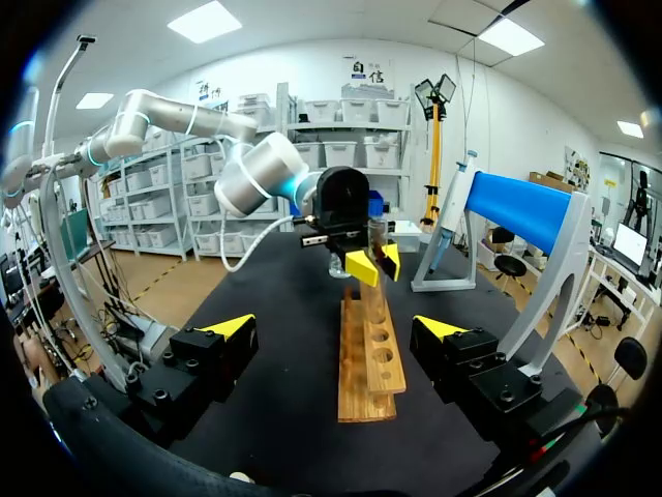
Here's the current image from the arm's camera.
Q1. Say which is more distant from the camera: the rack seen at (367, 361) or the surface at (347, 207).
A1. Comparing how far the rack seen at (367, 361) and the surface at (347, 207) are from the camera, the farther is the surface at (347, 207).

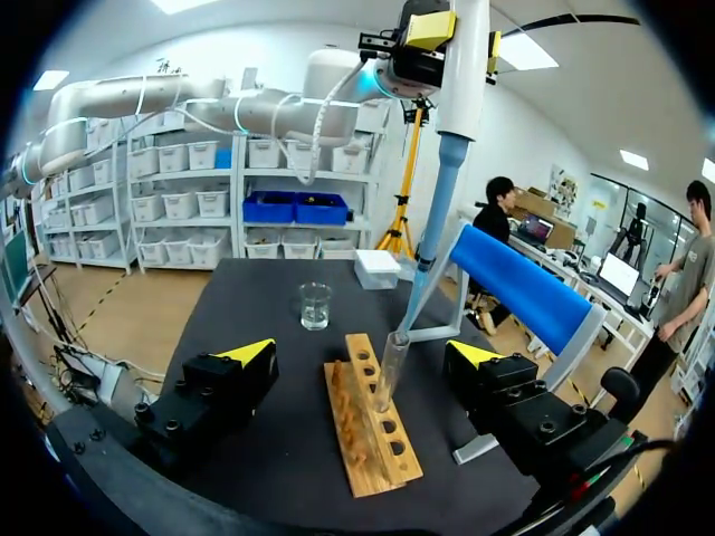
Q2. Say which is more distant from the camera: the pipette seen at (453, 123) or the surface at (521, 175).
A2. Comparing how far the pipette seen at (453, 123) and the surface at (521, 175) are from the camera, the farther is the surface at (521, 175).

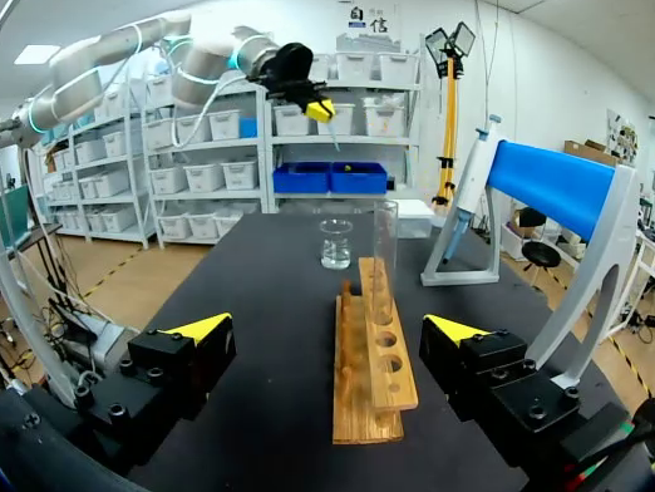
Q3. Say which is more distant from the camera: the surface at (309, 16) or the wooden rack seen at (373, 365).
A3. Comparing how far the surface at (309, 16) and the wooden rack seen at (373, 365) are from the camera, the farther is the surface at (309, 16).

